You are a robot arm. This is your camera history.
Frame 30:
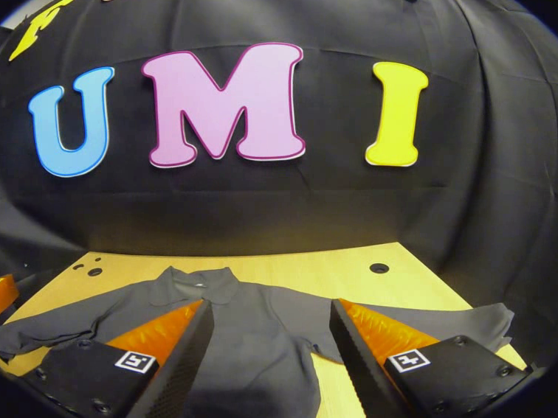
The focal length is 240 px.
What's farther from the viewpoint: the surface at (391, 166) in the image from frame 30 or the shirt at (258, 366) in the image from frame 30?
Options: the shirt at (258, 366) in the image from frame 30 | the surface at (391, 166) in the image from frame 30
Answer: the surface at (391, 166) in the image from frame 30
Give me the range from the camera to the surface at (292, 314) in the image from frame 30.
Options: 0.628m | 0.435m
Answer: 0.435m
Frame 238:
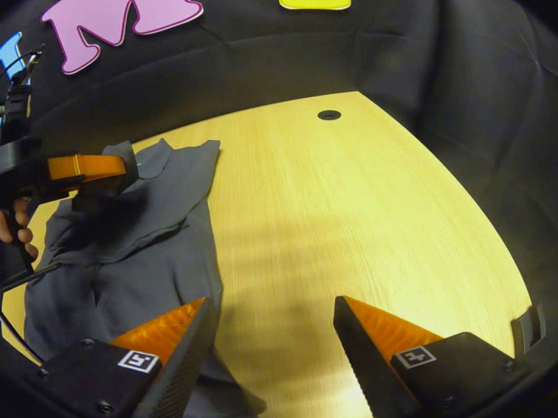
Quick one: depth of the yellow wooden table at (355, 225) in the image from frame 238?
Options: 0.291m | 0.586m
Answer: 0.291m
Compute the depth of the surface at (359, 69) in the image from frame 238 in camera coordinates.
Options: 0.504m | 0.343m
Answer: 0.504m
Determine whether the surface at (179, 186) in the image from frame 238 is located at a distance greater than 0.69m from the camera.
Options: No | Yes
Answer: No
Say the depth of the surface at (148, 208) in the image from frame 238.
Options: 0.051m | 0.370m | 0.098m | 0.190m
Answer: 0.370m
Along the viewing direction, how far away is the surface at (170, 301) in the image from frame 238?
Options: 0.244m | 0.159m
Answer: 0.244m
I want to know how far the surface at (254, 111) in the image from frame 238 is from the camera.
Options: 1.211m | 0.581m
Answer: 0.581m
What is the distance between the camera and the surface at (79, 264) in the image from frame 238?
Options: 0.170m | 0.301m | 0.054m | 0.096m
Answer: 0.301m
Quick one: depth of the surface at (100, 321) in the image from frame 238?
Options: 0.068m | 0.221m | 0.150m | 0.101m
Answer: 0.221m
